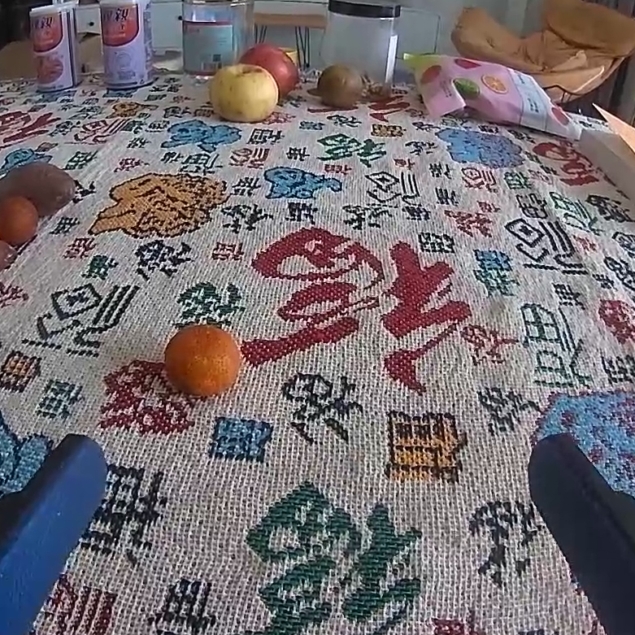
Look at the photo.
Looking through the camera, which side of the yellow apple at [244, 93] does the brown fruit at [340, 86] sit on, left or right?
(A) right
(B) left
(A) right
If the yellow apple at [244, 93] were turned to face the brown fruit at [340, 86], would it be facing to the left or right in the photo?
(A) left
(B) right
(B) right
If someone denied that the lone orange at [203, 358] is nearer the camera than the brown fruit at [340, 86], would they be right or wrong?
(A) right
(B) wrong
(B) wrong
